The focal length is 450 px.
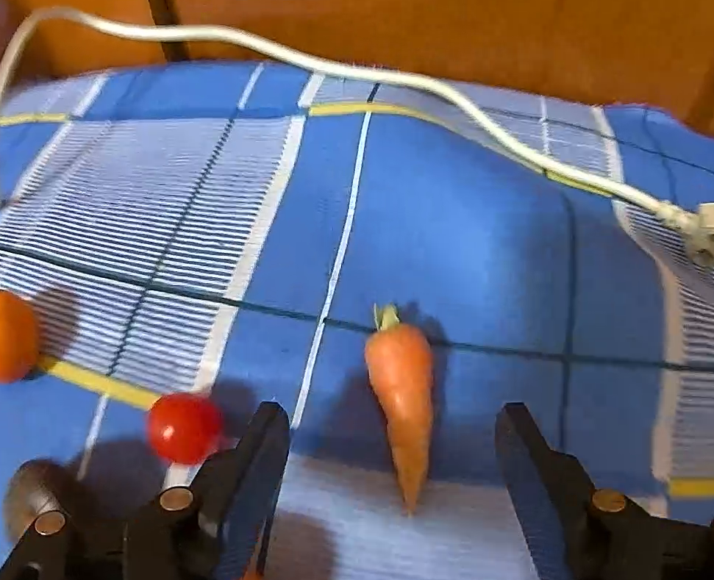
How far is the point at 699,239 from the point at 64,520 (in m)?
0.247

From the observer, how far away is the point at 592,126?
230 millimetres

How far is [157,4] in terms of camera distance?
0.255 meters

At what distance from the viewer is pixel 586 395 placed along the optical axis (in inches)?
5.77

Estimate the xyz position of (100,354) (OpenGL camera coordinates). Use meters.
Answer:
(-0.106, -0.026, -0.164)

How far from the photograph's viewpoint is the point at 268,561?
0.125 m

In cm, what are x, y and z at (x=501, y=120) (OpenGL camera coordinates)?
(7.9, 9.4, -23.0)

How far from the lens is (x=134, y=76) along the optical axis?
0.268 metres

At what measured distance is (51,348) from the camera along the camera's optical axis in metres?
0.166

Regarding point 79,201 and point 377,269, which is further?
point 79,201

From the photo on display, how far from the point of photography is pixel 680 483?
126 mm

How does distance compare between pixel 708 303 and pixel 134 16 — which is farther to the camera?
pixel 134 16

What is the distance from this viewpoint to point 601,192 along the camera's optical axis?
0.197 metres

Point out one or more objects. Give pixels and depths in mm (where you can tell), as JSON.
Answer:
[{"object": "cherry tomato", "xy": [184, 428], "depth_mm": 131}, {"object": "tangerine", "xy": [1, 337]}, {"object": "dark fruit", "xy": [34, 495], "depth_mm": 108}, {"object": "carrot", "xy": [401, 403], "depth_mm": 140}]

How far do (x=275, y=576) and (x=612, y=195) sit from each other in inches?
8.60

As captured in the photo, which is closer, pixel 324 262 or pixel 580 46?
pixel 324 262

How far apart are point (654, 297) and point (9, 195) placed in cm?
34.4

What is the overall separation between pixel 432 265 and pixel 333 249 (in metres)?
0.041
